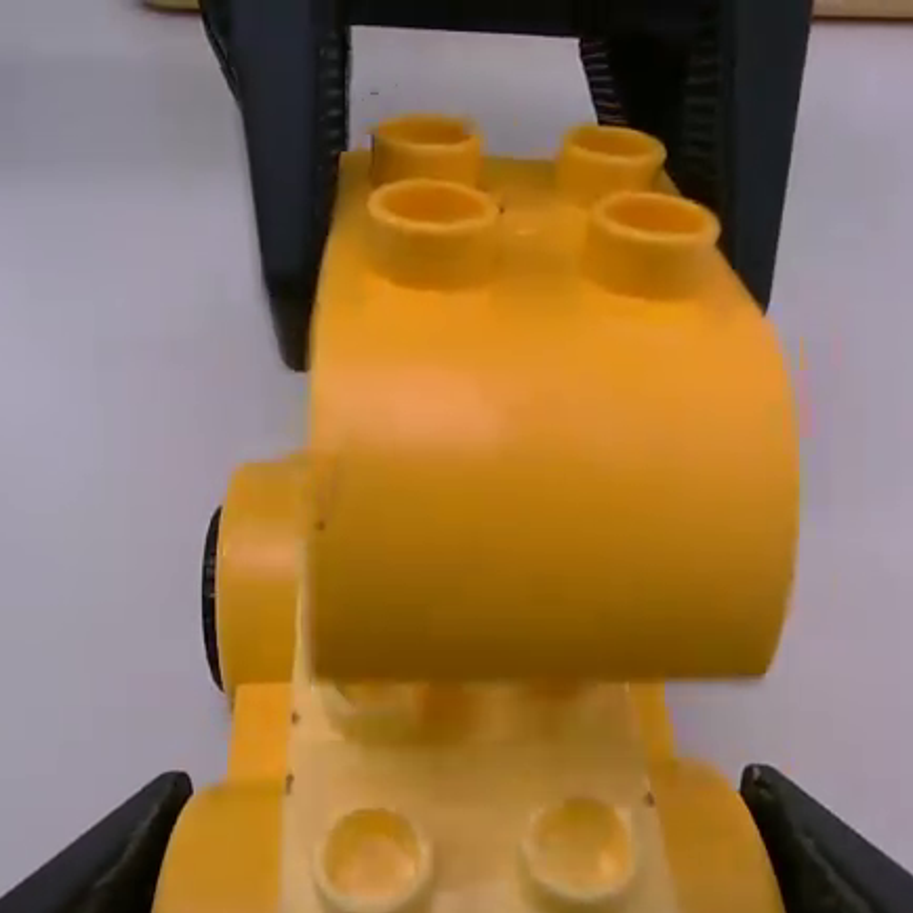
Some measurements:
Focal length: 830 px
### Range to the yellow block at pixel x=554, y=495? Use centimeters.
5

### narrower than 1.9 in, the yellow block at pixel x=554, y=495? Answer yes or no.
Yes.

